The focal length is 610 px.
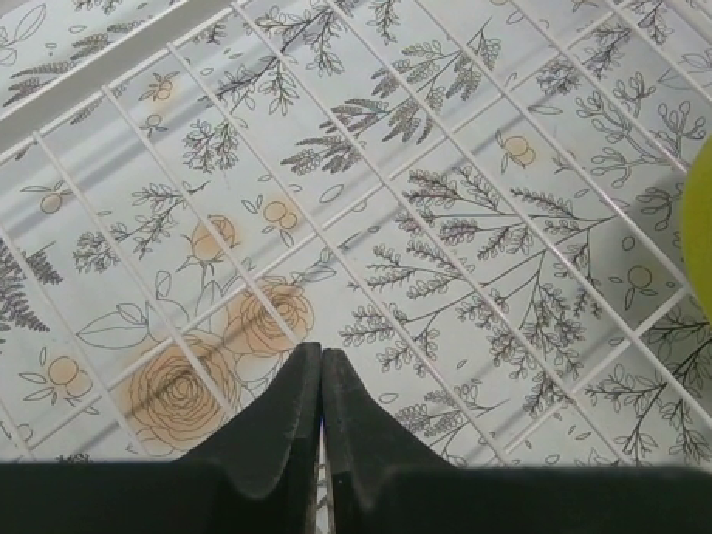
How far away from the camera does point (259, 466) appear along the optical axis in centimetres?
7.6

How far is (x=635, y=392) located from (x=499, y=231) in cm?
7.6

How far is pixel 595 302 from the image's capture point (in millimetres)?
231

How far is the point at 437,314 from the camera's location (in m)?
0.226

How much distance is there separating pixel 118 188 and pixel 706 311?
0.209m

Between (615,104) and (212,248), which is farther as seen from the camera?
(615,104)

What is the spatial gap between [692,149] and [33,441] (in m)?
0.277

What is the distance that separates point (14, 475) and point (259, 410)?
0.067 metres

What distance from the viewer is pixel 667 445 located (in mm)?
216

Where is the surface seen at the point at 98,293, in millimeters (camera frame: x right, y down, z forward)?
(-96, 10, 222)

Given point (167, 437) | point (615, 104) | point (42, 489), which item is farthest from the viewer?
point (615, 104)

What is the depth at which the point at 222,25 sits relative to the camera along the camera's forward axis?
26.1 cm

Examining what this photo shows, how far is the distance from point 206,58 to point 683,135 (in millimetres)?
200

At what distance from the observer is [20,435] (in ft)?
0.665

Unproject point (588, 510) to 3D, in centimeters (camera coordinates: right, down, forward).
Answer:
(1.3, 1.3, 3.3)

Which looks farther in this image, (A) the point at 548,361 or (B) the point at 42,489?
(A) the point at 548,361

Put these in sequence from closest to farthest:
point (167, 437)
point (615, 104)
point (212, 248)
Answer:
point (167, 437), point (212, 248), point (615, 104)

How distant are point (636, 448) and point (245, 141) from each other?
7.20 inches

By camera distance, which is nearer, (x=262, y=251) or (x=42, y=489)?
(x=42, y=489)

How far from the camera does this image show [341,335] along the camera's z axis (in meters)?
0.222

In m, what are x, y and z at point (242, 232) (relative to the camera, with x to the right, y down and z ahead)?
(-0.044, -0.013, 0.232)

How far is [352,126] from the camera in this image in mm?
249

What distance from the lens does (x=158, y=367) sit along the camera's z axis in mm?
215
